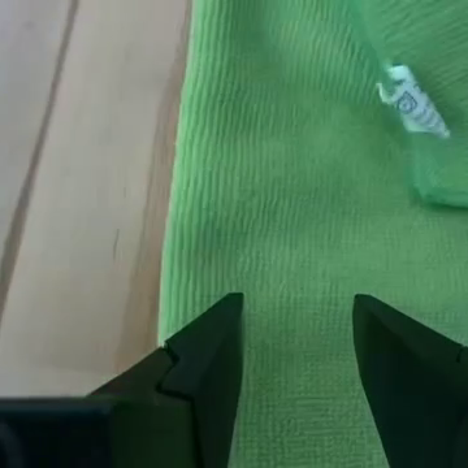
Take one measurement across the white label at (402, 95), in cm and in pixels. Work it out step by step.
True span ≈ 2.5 cm
Edge pixels: (382, 66), (429, 133)
Apparent span = √((429 − 382)² + (133 − 66)²) = 82 px
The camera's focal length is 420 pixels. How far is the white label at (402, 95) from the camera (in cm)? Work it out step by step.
Depth = focal length × true span / apparent span = 420 × 2.5 / 82 = 12.8 cm
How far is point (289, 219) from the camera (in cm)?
12.2
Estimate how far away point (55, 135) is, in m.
0.126
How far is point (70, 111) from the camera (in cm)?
12.8
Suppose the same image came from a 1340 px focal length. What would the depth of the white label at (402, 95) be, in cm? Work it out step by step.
Depth = focal length × true span / apparent span = 1340 × 2.5 / 82 = 40.9 cm
